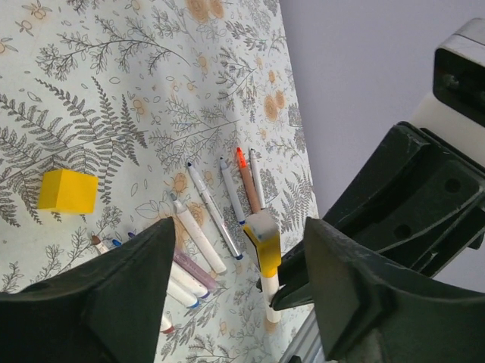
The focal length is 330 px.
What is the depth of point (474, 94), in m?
0.162
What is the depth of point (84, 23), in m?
0.251
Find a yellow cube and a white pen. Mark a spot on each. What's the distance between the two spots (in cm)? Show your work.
Yellow cube: at (69, 187), depth ≈ 20.5 cm
White pen: at (214, 212), depth ≈ 35.2 cm
Difference in the image plane ≈ 8.3 cm
Depth difference = 35.2 - 20.5 = 14.7 cm
Straight-line distance = sqrt(difference in the image plane^2 + depth difference^2) = sqrt(8.3^2 + 14.7^2) = 16.9 cm
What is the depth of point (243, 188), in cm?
41.7
